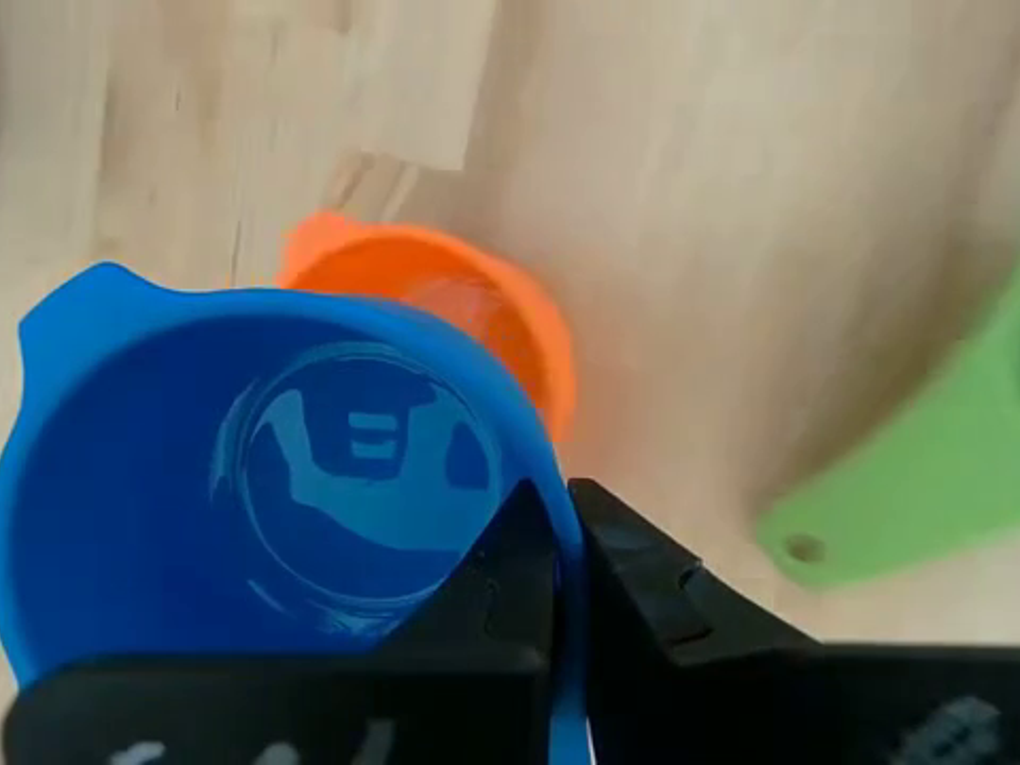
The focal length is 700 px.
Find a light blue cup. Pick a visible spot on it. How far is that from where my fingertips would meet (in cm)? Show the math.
Where the fingertips would meet: at (563, 504), depth ≈ 10.9 cm
Light blue cup: at (273, 449), depth ≈ 12.9 cm
Ahead = object depth - fingertip depth = 12.9 - 10.9 = 2.0 cm
Right of the fingertips ≈ -5.2 cm
Down from the fingertips ≈ -0.7 cm
Total distance = sqrt(ahead^2 + right^2 + down^2) = sqrt(2.0^2 + (-5.2)^2 + (-0.7)^2) = 5.6 cm
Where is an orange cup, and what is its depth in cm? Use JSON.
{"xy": [396, 262], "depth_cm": 18.7}
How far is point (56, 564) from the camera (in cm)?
10.0
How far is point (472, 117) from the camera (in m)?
0.210
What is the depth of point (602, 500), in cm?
9.7
